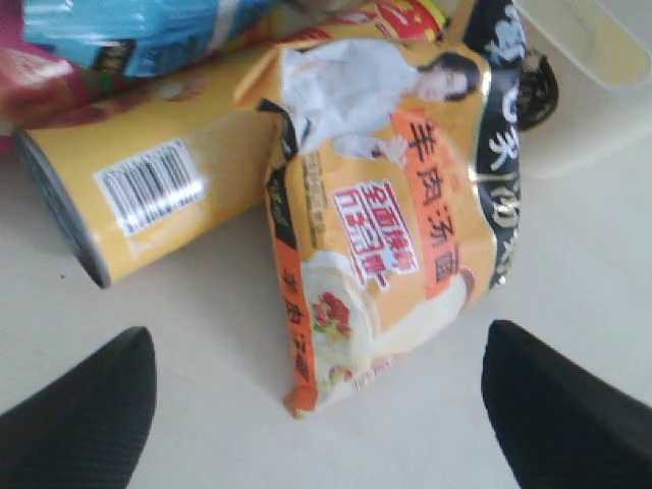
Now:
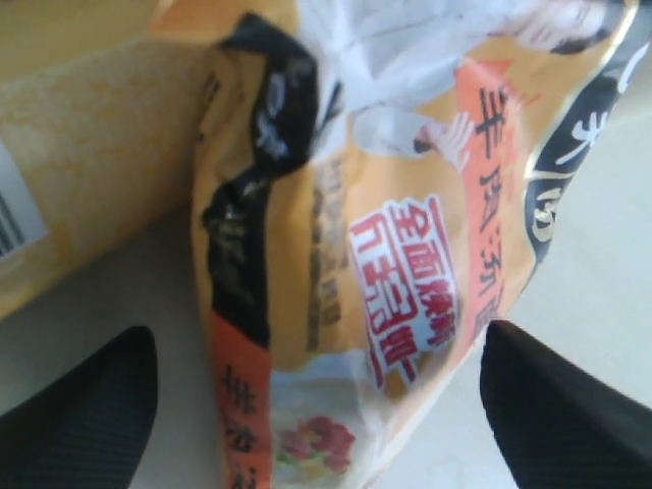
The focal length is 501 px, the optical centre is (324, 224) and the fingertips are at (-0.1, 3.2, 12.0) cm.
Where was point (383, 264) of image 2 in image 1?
[359, 216]
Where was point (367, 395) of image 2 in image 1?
[351, 283]
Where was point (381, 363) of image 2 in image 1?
[362, 271]
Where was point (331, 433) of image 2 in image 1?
[335, 305]
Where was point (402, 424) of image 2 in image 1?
[389, 323]
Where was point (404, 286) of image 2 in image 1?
[374, 230]
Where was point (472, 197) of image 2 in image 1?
[412, 182]
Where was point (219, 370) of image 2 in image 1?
[281, 273]
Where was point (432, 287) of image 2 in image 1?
[392, 233]
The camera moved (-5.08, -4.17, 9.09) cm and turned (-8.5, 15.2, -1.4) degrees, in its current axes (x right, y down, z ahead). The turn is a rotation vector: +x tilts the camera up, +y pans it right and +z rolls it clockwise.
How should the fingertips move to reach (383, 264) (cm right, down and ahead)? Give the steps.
Same point in image 1: (359, 216)
Lens distortion: small
Without the rotation = (359, 216) rotated by (8.5, -15.2, 1.4) degrees = (225, 139)
Shift in x = 225 - 383 = -158 px
Pixels from centre = 225 - 324 = -99 px
Depth = (focal length * move right - pixels from centre * move ahead) / shift = (501 * (-5.08) - (-99) * 9.09) / (-158) = (-2545.08 - (-899.91)) / (-158) = -1645.17 / (-158) = 10.4 cm
Right of the camera = (x - centre x) * depth / focal length = (383 - 324) * 10.4 / 501 = 1.2 cm
Down from the camera = (y - centre y) * depth / focal length = (264 - 224) * 10.4 / 501 = 0.8 cm
Offset = (right, down, depth) - fingertips = (1.2, 0.8, 10.4) - (-0.1, 3.2, 12.0) = (1.3, -2.4, -1.6) cm
Between the fingers? no
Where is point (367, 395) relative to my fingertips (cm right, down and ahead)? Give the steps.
Same point in image 1: (351, 283)
Lens distortion: small
Without the rotation = (351, 283) rotated by (8.5, -15.2, 1.4) degrees = (216, 207)
Shift in y = 207 - 395 = -188 px
Pixels from centre = 207 - 224 = -17 px
Depth = (focal length * move down - pixels from centre * move ahead) / shift = (501 * (-4.17) - (-17) * 9.09) / (-188) = (-2089.17 - (-154.53)) / (-188) = -1934.64 / (-188) = 10.3 cm
Right of the camera = (x - centre x) * depth / focal length = (367 - 324) * 10.3 / 501 = 0.9 cm
Down from the camera = (y - centre y) * depth / focal length = (395 - 224) * 10.3 / 501 = 3.5 cm
Offset = (right, down, depth) - fingertips = (0.9, 3.5, 10.3) - (-0.1, 3.2, 12.0) = (1.0, 0.3, -1.7) cm
Between the fingers? yes
